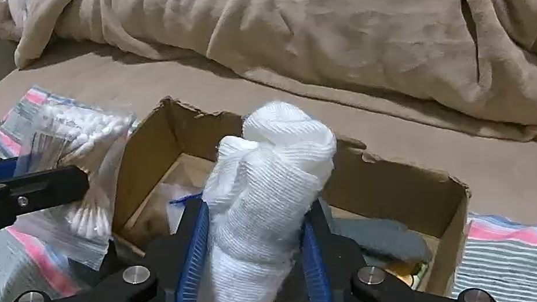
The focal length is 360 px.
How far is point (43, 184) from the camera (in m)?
0.151
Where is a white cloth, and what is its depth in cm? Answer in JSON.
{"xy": [265, 180], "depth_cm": 11.0}
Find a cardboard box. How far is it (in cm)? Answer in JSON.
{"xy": [168, 159], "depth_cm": 32.6}
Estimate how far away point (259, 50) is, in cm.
43.1
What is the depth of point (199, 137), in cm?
30.9
